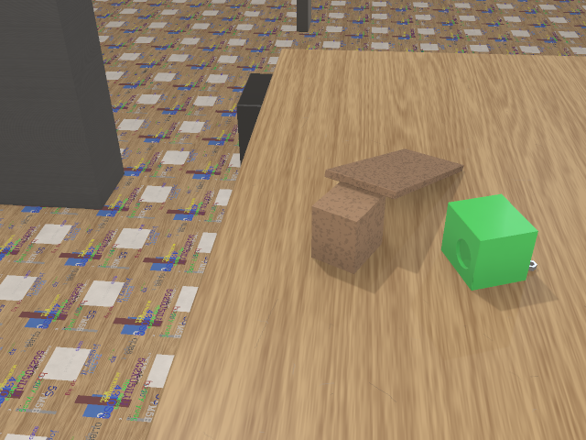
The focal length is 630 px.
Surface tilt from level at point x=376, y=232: 90°
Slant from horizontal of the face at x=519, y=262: 90°
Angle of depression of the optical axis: 35°
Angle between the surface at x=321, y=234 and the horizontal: 90°
